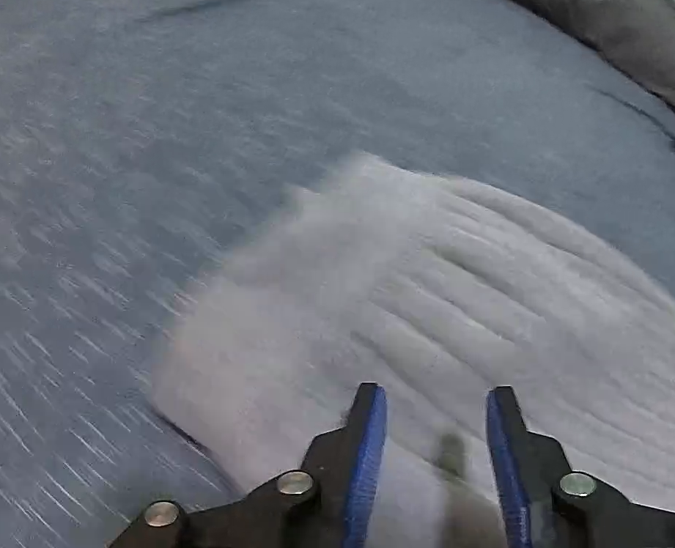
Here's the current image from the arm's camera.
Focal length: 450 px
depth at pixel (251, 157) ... 0.228m
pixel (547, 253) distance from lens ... 0.175m
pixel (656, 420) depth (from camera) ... 0.162m
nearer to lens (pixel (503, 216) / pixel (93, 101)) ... Pixel (503, 216)
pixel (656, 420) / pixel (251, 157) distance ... 0.239m
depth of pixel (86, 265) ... 0.164m
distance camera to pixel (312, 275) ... 0.140m
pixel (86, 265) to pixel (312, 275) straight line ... 0.098m
